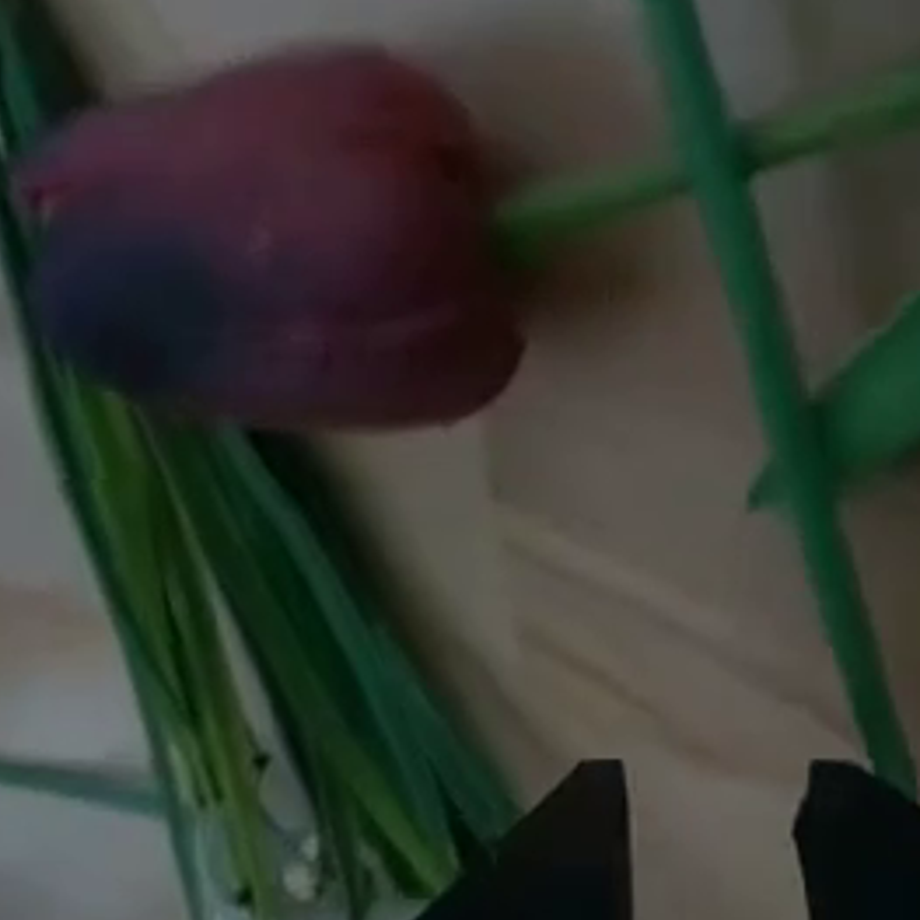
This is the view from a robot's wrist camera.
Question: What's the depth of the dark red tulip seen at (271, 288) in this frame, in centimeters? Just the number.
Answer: 9

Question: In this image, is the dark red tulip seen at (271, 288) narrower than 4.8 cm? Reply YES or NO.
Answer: YES

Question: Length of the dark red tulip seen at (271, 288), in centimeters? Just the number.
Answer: 4

